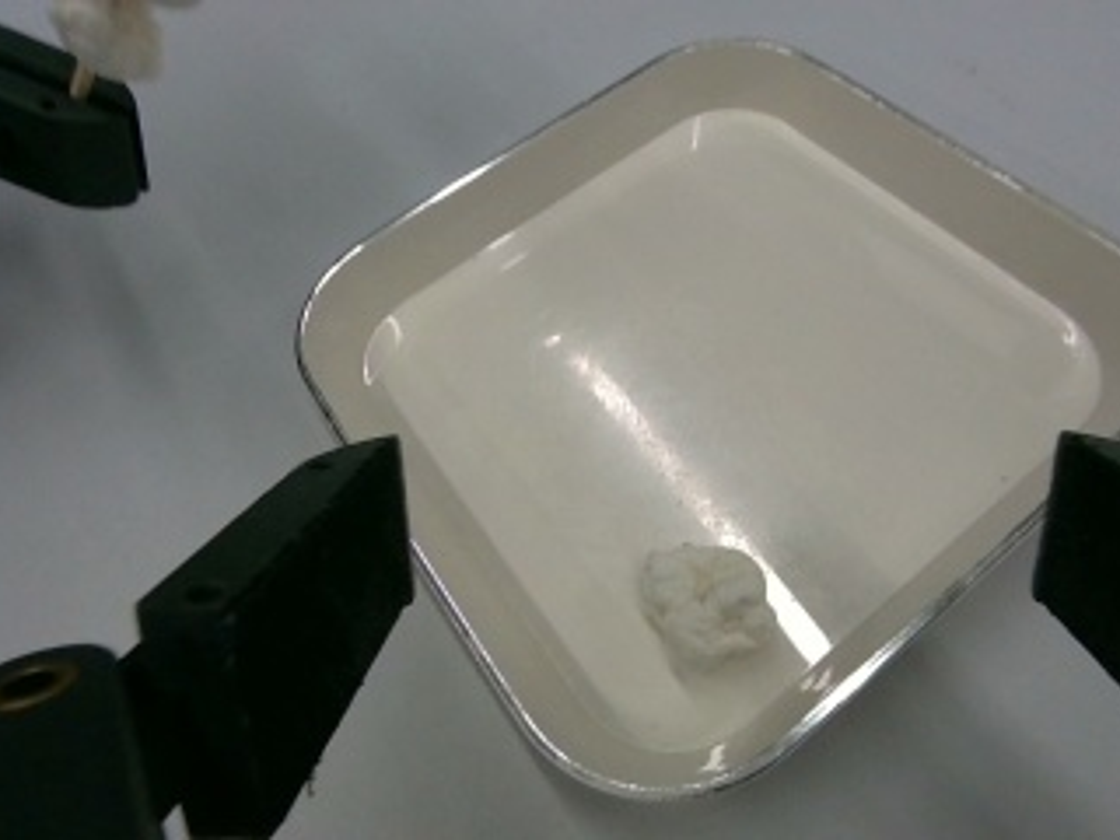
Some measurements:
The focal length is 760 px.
need width of the plate at <736, 299> -> 5.9 inches
i need the depth for the plate at <736, 299> -> 7.2 inches
